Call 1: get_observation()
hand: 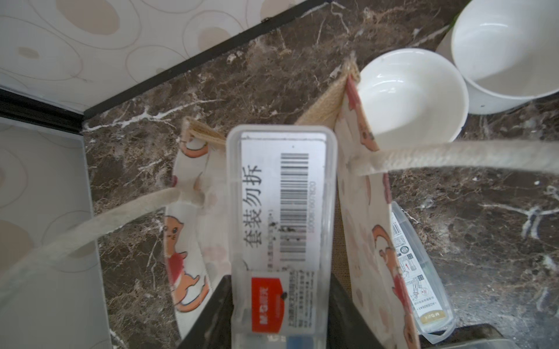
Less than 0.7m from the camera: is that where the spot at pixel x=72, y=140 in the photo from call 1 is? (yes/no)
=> yes
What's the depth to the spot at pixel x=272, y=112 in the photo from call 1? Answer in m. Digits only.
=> 0.278
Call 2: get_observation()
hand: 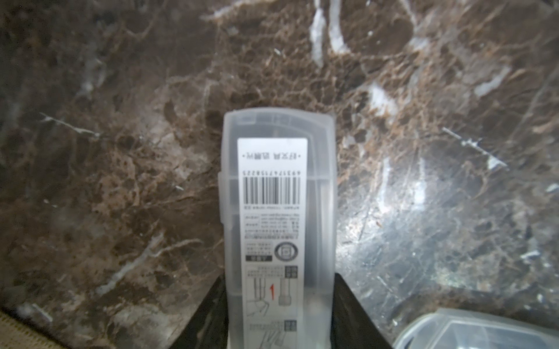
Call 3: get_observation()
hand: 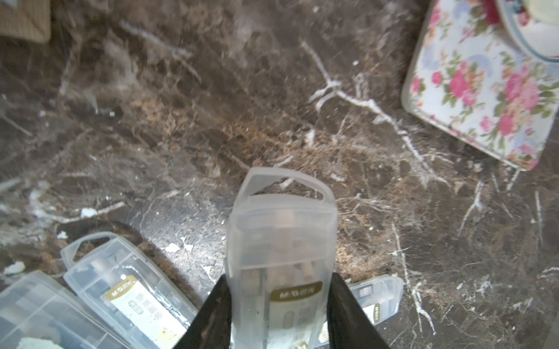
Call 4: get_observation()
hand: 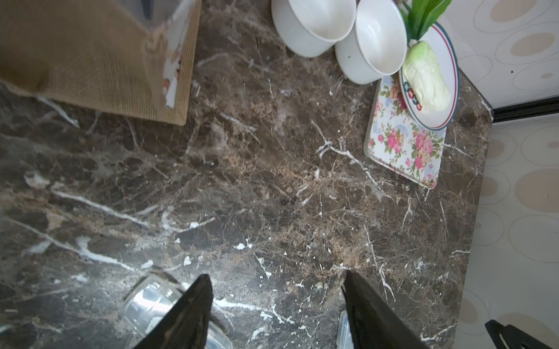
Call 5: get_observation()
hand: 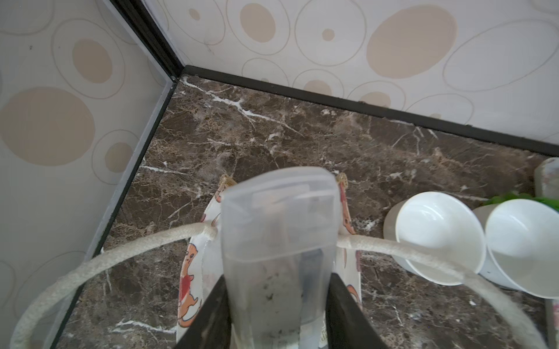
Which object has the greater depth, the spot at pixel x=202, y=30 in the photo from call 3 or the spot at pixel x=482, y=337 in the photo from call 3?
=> spot at pixel x=482, y=337 in the photo from call 3
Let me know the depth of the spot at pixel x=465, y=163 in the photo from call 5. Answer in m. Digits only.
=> 0.321
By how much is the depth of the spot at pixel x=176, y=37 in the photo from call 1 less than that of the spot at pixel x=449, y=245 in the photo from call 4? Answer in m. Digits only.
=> 0.163
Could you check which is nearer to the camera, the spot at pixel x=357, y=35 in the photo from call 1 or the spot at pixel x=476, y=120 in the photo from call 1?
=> spot at pixel x=476, y=120 in the photo from call 1
